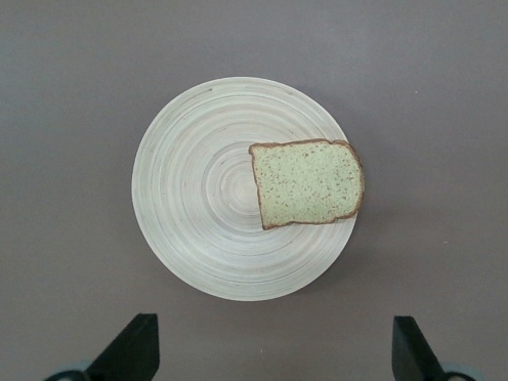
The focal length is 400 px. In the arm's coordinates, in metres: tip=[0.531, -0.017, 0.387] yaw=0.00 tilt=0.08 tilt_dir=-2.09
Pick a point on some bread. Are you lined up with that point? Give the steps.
Bread: at (309, 179)
Where the gripper would land: (305, 179)
Gap right in the picture ≈ 0.006 m
Gap up in the picture ≈ -0.001 m
Picture right, in the arm's axes = (cos(yaw), sin(yaw)) = (cos(0.00), sin(0.00)) = (1.000, 0.000)
Picture up, in the arm's axes = (-sin(yaw), cos(yaw)) = (0.000, 1.000)
Move = gap right * picture right + gap up * picture up = 0.006 * (1.000, 0.000) + (-0.001) * (0.000, 1.000) = (0.006, -0.001) m
Goal = tip + move = (0.531, -0.017) + (0.006, -0.001) = (0.537, -0.018) m
Length of the move = sqrt(0.006^2 + (-0.001)^2) = 0.006 m
Lined up (within 0.02 m)? 0.006 < 0.02, so yes
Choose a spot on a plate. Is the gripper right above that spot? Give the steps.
Plate: at (195, 199)
Where the gripper would land: (305, 179)
Gap right in the picture ≈ -0.154 m
Gap up in the picture ≈ -0.031 m
Picture right, in the arm's axes = (cos(yaw), sin(yaw)) = (cos(0.00), sin(0.00)) = (1.000, 0.000)
Picture up, in the arm's axes = (-sin(yaw), cos(yaw)) = (0.000, 1.000)
Move = gap right * picture right + gap up * picture up = -0.154 * (1.000, 0.000) + (-0.031) * (0.000, 1.000) = (-0.154, -0.031) m
Goal = tip + move = (0.531, -0.017) + (-0.154, -0.031) = (0.377, -0.048) m
Length of the move = sqrt((-0.154)^2 + (-0.031)^2) = 0.157 m
Lined up (within 0.02 m)? 0.157 >= 0.02, so no
